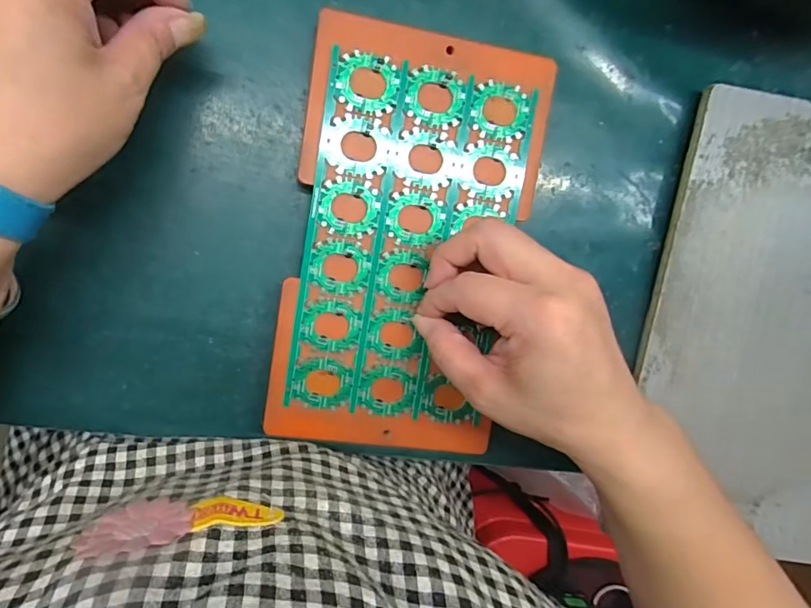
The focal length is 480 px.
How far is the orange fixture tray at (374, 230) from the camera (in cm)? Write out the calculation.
Edge pixels: (432, 31), (373, 446)
True span: about 24.6 cm
Span in pixels = sqrt((432 - 373)^2 + (446 - 31)^2) = 419 px
Depth = focal length * true span / span in pixels = 480 * 24.6 / 419 = 28.2 cm
